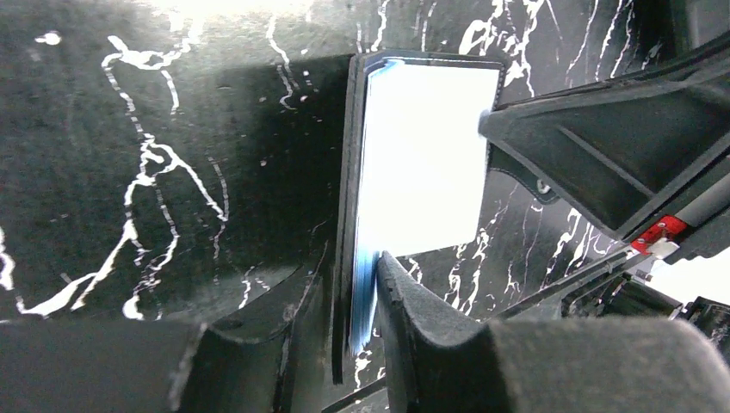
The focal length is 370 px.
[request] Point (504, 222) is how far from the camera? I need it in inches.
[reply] Roughly 10.1 in from the viewpoint.
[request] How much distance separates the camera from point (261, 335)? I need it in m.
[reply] It's about 0.065 m away.
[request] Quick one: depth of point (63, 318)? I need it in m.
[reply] It's 0.127 m away.
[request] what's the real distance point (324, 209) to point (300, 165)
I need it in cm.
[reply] Straight line: 2.5 cm.
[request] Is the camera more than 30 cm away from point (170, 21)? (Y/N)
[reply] N.
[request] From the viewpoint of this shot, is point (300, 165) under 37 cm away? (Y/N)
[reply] Y.
